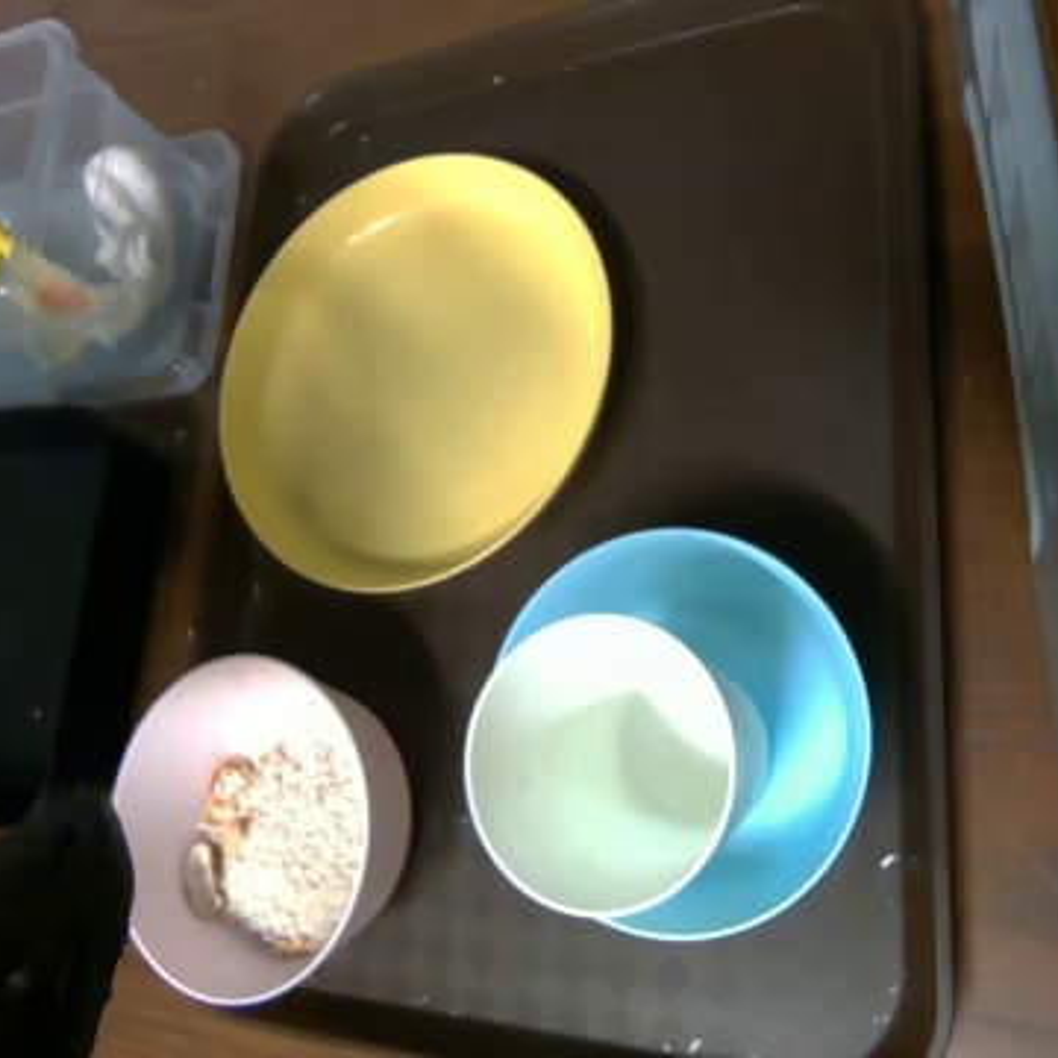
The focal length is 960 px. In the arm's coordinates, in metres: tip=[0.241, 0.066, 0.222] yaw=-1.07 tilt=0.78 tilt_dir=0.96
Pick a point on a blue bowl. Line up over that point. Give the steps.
Blue bowl: at (683, 577)
Where the gripper would land: (855, 808)
Offset right in the image ≈ -0.053 m
Offset up in the image ≈ 0.071 m
Image right, in the arm's axes = (cos(yaw), sin(yaw)) = (cos(-1.07), sin(-1.07)) = (0.480, -0.877)
Image up, in the arm's axes = (-sin(yaw), cos(yaw)) = (0.877, 0.480)
Move = offset right * image right + offset up * image up = -0.053 * (0.480, -0.877) + 0.071 * (0.877, 0.480) = (0.037, 0.081) m
New position = tip + move = (0.241, 0.066) + (0.037, 0.081) = (0.278, 0.147) m
Distance to move = sqrt(0.037^2 + 0.081^2) = 0.089 m
Lined up already (within 0.02 m)? 0.089 >= 0.02, so no
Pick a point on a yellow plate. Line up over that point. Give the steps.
Yellow plate: at (415, 377)
Where the gripper would land: (855, 808)
Offset right in the image ≈ -0.174 m
Offset up in the image ≈ 0.169 m
Image right, in the arm's axes = (cos(yaw), sin(yaw)) = (cos(-1.07), sin(-1.07)) = (0.480, -0.877)
Image up, in the arm's axes = (-sin(yaw), cos(yaw)) = (0.877, 0.480)
Move = offset right * image right + offset up * image up = -0.174 * (0.480, -0.877) + 0.169 * (0.877, 0.480) = (0.065, 0.234) m
New position = tip + move = (0.241, 0.066) + (0.065, 0.234) = (0.306, 0.300) m
Distance to move = sqrt(0.065^2 + 0.234^2) = 0.243 m
Lined up already (within 0.02 m)? 0.243 >= 0.02, so no
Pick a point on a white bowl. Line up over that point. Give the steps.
White bowl: at (245, 700)
Where the gripper would land: (855, 808)
Offset right in the image ≈ -0.229 m
Offset up in the image ≈ 0.035 m
Image right, in the arm's axes = (cos(yaw), sin(yaw)) = (cos(-1.07), sin(-1.07)) = (0.480, -0.877)
Image up, in the arm's axes = (-sin(yaw), cos(yaw)) = (0.877, 0.480)
Move = offset right * image right + offset up * image up = -0.229 * (0.480, -0.877) + 0.035 * (0.877, 0.480) = (-0.079, 0.218) m
New position = tip + move = (0.241, 0.066) + (-0.079, 0.218) = (0.162, 0.284) m
Distance to move = sqrt((-0.079)^2 + 0.218^2) = 0.232 m
Lined up already (within 0.02 m)? 0.232 >= 0.02, so no
